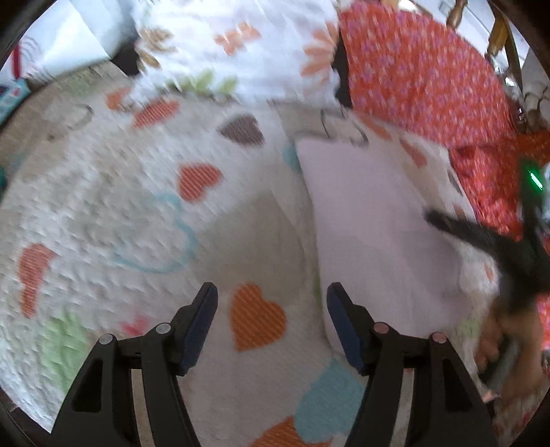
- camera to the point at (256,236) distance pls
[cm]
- 22 cm.
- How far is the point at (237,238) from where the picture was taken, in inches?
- 9 in.
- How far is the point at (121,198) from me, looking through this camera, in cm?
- 21 cm.
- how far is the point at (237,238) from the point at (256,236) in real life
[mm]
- 20 mm.
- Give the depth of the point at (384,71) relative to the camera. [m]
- 0.35 m.
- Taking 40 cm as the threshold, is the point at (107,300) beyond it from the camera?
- No.
